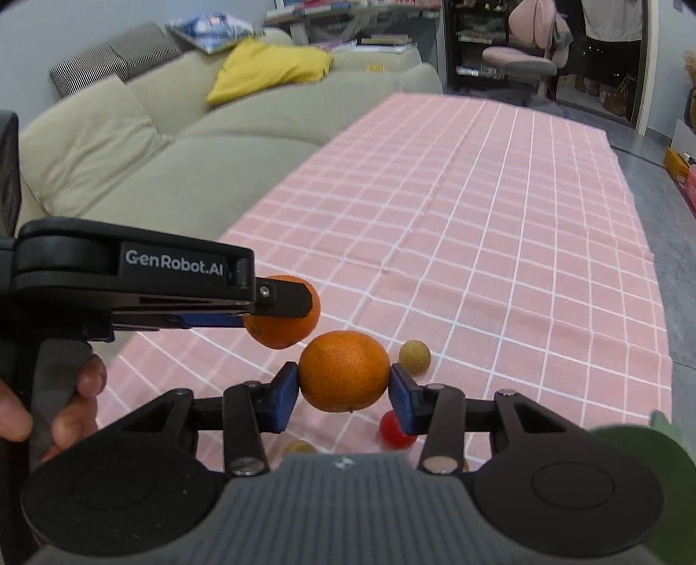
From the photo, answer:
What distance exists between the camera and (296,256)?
0.387 m

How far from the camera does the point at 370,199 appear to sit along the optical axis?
1.474 ft

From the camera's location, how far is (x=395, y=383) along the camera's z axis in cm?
12.3

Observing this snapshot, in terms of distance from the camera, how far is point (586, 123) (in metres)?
1.682

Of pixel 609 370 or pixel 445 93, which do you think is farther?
pixel 445 93

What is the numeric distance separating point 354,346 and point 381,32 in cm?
231.3

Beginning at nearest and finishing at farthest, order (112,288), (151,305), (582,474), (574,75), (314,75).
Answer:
(582,474) < (112,288) < (151,305) < (314,75) < (574,75)

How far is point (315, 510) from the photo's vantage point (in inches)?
1.64

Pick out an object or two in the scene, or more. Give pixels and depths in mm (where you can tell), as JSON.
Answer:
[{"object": "beige sofa", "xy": [174, 141], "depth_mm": 829}, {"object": "small red fruit", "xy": [392, 430]}, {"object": "round tan fruit", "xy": [414, 357], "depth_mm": 253}]

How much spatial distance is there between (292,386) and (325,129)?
2.316 ft

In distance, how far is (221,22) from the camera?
3.255ft

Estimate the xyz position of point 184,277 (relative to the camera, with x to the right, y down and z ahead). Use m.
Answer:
(-0.047, -0.002, 0.087)

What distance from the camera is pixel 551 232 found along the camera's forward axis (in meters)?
0.359

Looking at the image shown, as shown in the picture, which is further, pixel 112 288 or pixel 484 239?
pixel 484 239

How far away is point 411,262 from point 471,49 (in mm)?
2545

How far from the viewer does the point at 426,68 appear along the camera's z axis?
1232 mm

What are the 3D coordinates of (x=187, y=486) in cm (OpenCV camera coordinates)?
(-2.9, 3.6, 4.5)

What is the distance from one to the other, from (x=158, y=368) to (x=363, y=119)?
664 mm
